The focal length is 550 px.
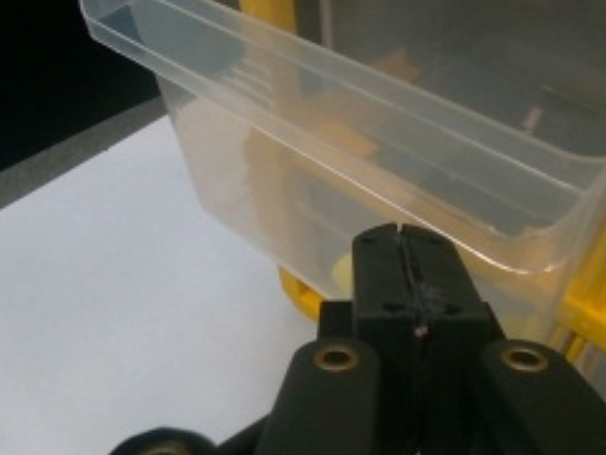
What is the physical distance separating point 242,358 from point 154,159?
0.587 ft

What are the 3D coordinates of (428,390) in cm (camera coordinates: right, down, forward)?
(1.9, 2.4, 7.9)

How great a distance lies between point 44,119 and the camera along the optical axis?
4.032 feet

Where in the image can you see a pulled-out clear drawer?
(365, 104)

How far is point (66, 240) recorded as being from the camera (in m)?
0.353

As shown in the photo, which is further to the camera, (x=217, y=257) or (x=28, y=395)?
(x=217, y=257)

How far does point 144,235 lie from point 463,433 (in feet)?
0.982

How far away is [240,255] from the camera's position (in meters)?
0.329

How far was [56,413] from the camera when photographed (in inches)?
10.79

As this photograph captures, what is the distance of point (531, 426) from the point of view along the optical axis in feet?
0.193

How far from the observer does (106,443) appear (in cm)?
26.0

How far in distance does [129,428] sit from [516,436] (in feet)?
0.792

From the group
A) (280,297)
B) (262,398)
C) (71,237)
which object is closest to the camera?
(262,398)

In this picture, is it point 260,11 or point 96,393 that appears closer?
point 260,11

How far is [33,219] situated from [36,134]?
38.53 inches

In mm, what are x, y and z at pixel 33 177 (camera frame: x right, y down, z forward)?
(-585, -109, 1243)

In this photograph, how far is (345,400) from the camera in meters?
0.064

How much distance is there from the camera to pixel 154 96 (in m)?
1.368
